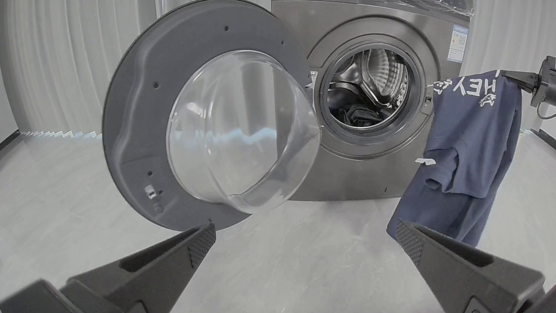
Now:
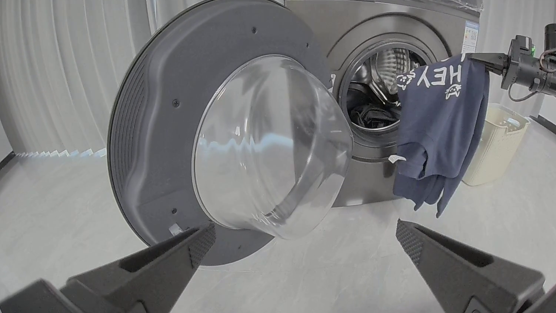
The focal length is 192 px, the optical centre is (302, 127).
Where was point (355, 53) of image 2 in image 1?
[337, 52]
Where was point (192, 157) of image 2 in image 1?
[167, 129]
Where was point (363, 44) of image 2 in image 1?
[345, 44]
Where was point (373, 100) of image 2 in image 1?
[364, 100]
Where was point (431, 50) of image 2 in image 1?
[416, 53]
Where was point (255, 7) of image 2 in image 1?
[229, 9]
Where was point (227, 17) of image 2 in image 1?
[202, 18]
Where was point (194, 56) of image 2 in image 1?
[173, 49]
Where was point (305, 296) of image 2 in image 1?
[276, 282]
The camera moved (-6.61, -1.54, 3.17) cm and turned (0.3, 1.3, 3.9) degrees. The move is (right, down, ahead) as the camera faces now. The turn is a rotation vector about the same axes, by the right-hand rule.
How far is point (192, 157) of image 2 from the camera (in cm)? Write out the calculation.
In image 1: (167, 129)
Lens distortion: too large to triangulate
Depth by eye ≈ 19.2 cm
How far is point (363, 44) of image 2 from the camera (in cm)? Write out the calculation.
In image 1: (345, 44)
Lens distortion: too large to triangulate
Depth by eye ≈ 45.2 cm
